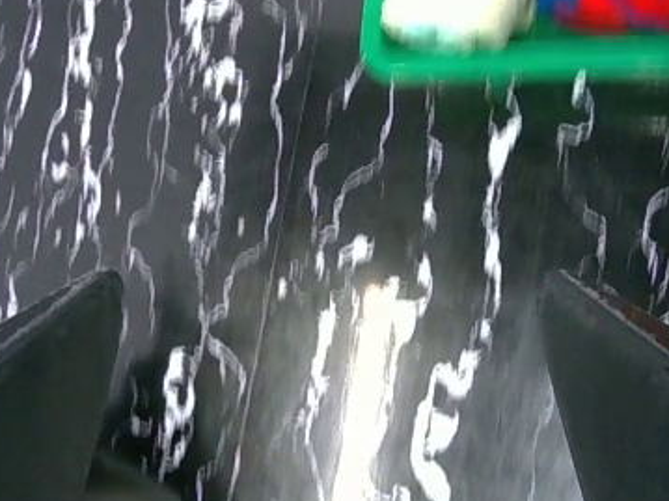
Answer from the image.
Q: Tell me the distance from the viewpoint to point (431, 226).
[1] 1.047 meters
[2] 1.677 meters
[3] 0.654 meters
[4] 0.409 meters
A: [4]
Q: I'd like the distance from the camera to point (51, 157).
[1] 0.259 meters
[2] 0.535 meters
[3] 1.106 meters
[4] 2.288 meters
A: [2]
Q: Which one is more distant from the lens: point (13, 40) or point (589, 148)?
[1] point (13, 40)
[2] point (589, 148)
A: [1]
